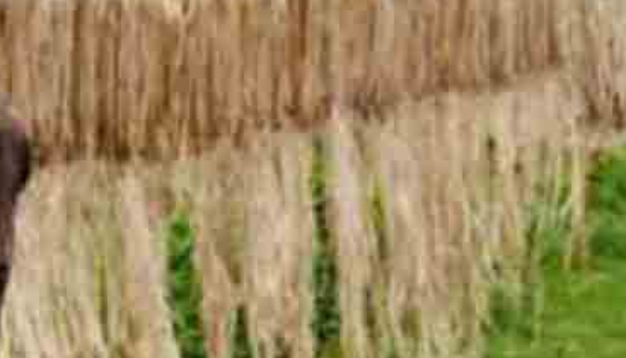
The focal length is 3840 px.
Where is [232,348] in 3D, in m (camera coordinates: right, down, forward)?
(-0.26, 0.54, 12.30)

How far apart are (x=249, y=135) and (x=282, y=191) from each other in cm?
47

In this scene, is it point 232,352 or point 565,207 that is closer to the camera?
point 232,352

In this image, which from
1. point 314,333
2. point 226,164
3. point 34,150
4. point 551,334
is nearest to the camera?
point 34,150

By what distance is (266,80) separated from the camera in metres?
11.8

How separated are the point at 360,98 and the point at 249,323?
146cm

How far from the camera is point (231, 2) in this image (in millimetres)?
11248

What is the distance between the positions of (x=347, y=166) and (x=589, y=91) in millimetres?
5440

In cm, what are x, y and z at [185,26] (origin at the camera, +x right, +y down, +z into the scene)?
(-36, -43, 1077)

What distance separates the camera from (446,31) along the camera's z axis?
14467mm

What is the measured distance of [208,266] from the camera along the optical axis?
11589 mm

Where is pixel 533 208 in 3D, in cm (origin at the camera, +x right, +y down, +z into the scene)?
(105, 14, 1834)

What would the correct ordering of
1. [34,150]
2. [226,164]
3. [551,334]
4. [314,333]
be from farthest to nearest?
[551,334] → [314,333] → [226,164] → [34,150]

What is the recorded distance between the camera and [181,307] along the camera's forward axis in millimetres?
14394

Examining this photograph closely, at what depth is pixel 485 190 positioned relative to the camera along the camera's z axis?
51.4 ft

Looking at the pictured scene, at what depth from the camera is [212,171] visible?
11396 mm

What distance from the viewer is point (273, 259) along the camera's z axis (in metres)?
12.1

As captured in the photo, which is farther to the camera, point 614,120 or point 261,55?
point 614,120

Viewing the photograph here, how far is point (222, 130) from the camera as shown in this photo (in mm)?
11436

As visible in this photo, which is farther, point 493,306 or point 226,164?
point 493,306

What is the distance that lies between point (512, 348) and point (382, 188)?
10.7 feet

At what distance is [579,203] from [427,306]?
467 centimetres

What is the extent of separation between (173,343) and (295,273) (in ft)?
5.38
